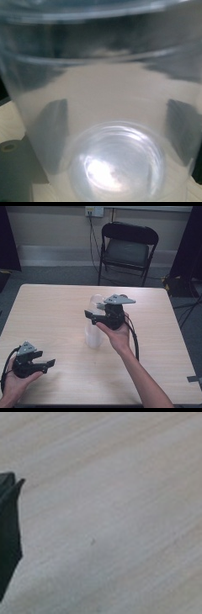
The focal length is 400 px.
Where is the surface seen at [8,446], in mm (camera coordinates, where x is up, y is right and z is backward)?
(28, -38, -164)

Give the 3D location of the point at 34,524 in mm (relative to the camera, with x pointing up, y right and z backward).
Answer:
(-4, -25, -152)

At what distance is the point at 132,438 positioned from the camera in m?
0.176

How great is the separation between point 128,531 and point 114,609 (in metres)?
0.030

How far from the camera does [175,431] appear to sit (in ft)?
0.594

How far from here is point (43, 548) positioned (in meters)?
0.148

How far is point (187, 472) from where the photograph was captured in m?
0.172

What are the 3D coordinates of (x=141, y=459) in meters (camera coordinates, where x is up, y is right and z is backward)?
(0.023, 0.018, -0.172)

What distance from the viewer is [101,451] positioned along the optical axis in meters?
0.170

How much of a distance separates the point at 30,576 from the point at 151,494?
2.28 inches

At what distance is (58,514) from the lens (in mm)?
154

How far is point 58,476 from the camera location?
162 millimetres

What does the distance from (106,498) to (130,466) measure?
0.74 inches

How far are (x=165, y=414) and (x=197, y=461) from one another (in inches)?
1.09

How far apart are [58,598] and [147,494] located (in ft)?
0.180

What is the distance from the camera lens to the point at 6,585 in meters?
0.091

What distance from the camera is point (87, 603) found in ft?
0.464

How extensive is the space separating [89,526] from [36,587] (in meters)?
0.030
